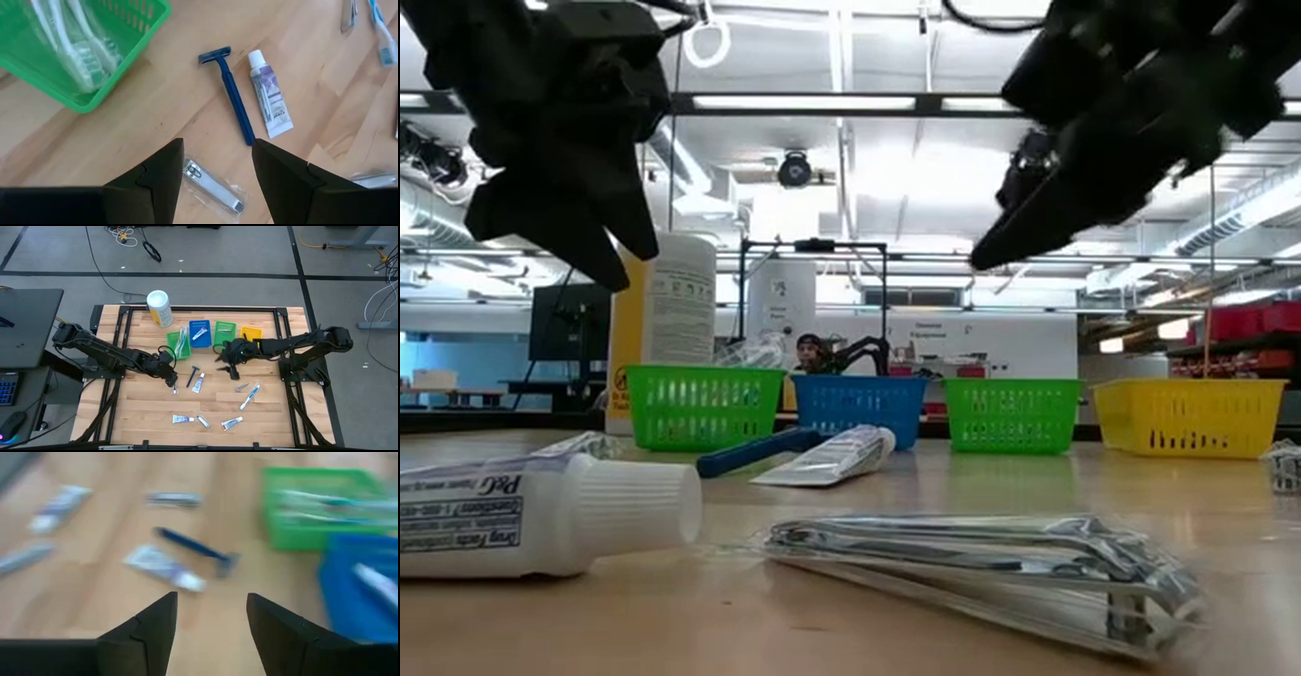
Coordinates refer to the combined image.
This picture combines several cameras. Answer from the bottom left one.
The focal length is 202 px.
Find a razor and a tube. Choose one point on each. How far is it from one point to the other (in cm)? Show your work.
Razor: at (196, 548), depth ≈ 25.5 cm
Tube: at (163, 568), depth ≈ 23.5 cm
Offset across the image ≈ 4.5 cm
Depth offset = 25.5 - 23.5 = 2.0 cm
Distance = √(offset across the image² + depth offset²) = √(4.5² + 2.0²) = 4.9 cm
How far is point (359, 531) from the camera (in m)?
0.223
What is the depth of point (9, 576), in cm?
24.1
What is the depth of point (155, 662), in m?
0.068
